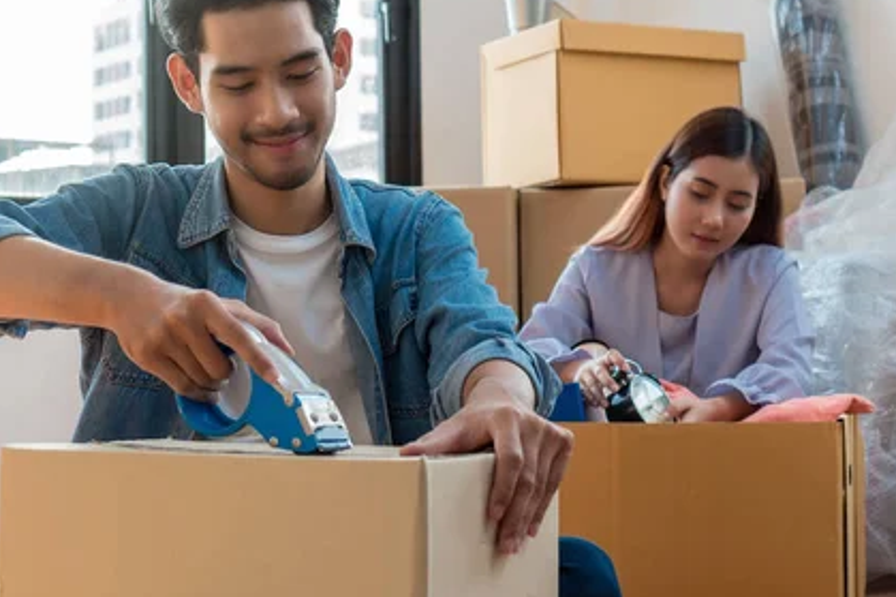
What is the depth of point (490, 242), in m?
3.088
